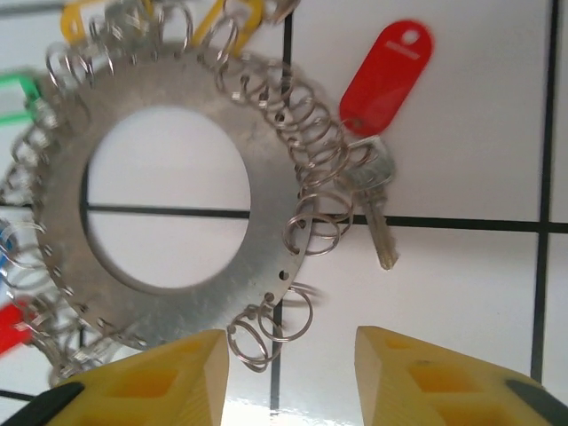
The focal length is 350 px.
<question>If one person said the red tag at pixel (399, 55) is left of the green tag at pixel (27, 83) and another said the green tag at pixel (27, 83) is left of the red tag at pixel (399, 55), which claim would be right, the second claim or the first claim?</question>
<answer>The second claim.</answer>
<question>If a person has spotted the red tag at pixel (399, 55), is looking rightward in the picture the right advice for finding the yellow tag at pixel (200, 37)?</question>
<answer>No.</answer>
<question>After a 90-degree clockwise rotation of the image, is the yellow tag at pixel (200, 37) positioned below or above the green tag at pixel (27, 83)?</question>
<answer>Below.</answer>
